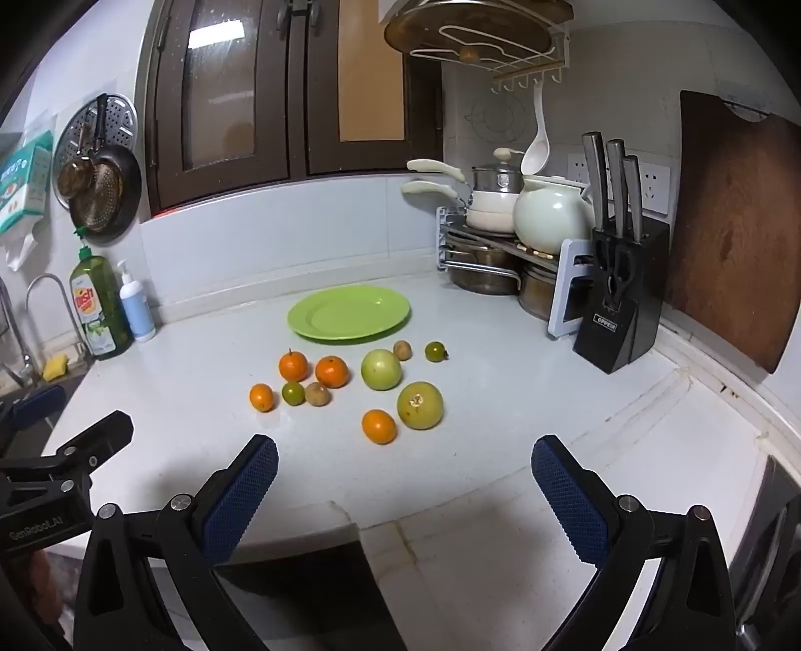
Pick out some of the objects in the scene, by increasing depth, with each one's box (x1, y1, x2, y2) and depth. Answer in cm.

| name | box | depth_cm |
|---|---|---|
| orange fruit | [361, 409, 397, 445] | 29.1 |
| green round fruit | [397, 382, 444, 430] | 29.6 |
| orange fruit | [249, 383, 274, 412] | 33.0 |
| small brown fruit | [305, 382, 331, 407] | 34.0 |
| green round fruit | [281, 382, 305, 406] | 34.3 |
| green round fruit | [361, 349, 402, 391] | 35.8 |
| orange fruit | [315, 356, 349, 389] | 36.6 |
| black knife block | [573, 216, 670, 374] | 37.2 |
| orange fruit | [278, 349, 309, 382] | 37.7 |
| green round fruit | [425, 341, 449, 363] | 41.8 |
| small brown fruit | [393, 340, 412, 361] | 42.1 |
| white ladle | [521, 78, 550, 176] | 48.7 |
| green plate | [288, 285, 410, 341] | 56.2 |

